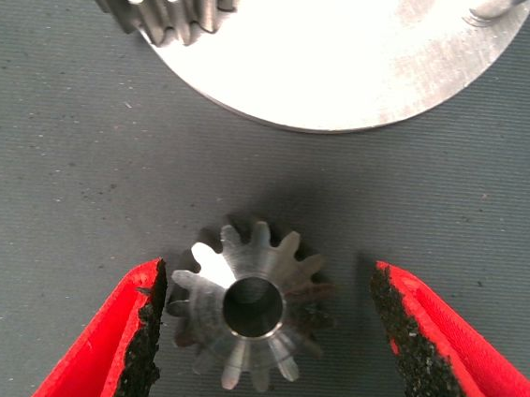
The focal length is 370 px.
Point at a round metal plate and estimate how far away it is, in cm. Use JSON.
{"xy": [352, 67], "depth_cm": 10.9}
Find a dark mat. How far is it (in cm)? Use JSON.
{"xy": [25, 142], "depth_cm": 11.2}
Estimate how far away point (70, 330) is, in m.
0.11
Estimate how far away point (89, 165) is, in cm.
11.3
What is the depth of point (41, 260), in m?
0.11
